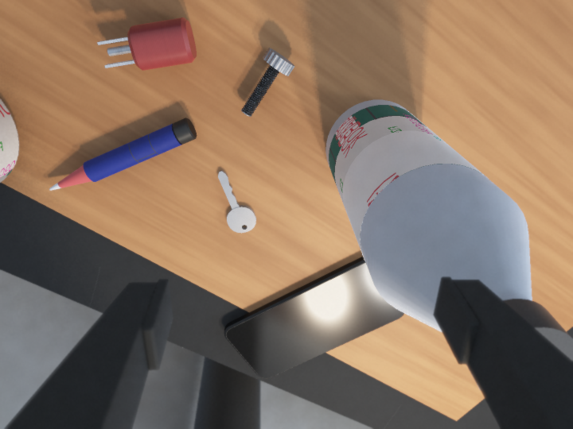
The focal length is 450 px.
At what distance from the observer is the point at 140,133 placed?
0.30 m

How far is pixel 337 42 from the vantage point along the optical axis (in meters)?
0.28

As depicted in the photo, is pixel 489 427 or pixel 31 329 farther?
pixel 31 329

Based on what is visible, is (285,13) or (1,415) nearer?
(285,13)

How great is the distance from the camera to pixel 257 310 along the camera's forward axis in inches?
14.44

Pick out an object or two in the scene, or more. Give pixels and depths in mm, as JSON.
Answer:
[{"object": "bolt", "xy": [267, 79], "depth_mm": 276}, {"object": "bottle", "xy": [430, 217], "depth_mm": 166}, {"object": "key", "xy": [237, 210], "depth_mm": 326}, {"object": "charger", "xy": [156, 44], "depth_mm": 252}, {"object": "marker", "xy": [131, 153], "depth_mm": 291}, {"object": "phone", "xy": [310, 320], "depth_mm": 369}]

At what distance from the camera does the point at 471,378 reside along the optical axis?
420mm

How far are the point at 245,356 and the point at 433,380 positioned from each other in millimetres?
179

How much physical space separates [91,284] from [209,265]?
95mm

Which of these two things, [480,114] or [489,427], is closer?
[480,114]

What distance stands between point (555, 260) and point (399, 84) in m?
0.20

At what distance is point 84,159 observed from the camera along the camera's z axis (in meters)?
0.31

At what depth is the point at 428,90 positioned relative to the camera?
0.30 m

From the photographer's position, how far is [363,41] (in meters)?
0.28

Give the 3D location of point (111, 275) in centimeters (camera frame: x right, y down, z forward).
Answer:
(-13.6, 4.8, 35.2)

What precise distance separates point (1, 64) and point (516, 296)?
1.003 ft

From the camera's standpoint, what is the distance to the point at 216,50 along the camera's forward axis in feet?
0.92

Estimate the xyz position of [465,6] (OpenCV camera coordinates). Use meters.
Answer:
(0.110, -0.127, 0.275)
